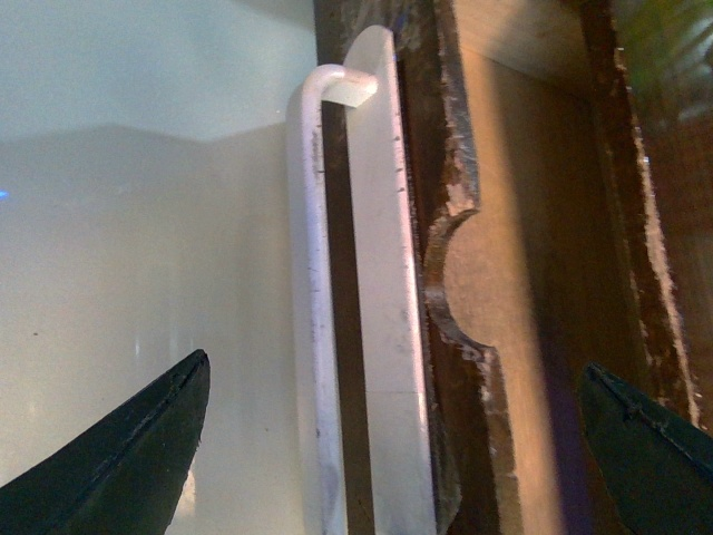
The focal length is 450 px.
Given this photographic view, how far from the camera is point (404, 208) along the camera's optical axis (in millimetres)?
148

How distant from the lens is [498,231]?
0.260 m

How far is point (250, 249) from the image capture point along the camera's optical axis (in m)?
0.314

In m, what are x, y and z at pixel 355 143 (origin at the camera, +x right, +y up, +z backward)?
(0.000, 0.050, -0.170)

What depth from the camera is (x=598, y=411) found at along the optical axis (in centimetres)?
9.3

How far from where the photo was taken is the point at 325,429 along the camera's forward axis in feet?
0.434

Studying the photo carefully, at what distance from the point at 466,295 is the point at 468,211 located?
107mm

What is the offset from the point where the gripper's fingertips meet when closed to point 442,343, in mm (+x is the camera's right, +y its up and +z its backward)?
(18, 1, -35)

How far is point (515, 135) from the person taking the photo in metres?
0.282

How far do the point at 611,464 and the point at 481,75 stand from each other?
9.86 inches

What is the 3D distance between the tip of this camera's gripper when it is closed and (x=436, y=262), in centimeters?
5.5

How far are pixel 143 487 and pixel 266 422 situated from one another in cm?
22.8

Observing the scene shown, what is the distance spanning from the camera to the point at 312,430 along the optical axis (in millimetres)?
134

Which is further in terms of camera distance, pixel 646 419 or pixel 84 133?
pixel 84 133

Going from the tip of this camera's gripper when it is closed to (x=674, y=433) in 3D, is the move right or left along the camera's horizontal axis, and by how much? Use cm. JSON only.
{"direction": "right", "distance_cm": 4.8}

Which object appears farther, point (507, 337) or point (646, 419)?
point (507, 337)

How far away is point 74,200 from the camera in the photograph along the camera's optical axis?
258mm

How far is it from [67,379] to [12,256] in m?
0.072

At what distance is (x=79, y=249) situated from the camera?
0.255m

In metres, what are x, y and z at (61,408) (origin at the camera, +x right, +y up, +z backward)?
(-0.157, -0.072, -0.235)

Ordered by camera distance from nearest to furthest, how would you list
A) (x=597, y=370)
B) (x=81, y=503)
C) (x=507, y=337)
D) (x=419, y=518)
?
(x=81, y=503), (x=597, y=370), (x=419, y=518), (x=507, y=337)

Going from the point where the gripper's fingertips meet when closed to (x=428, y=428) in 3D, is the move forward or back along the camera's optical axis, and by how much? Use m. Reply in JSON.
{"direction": "forward", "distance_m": 0.033}

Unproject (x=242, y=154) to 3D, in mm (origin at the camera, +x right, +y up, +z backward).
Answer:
(-84, 87, -325)

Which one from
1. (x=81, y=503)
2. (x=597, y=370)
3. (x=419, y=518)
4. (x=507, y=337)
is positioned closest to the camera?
(x=81, y=503)

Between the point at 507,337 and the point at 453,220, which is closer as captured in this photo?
the point at 453,220

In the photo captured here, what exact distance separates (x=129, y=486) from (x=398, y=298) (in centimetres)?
9.2

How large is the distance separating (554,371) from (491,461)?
0.537ft
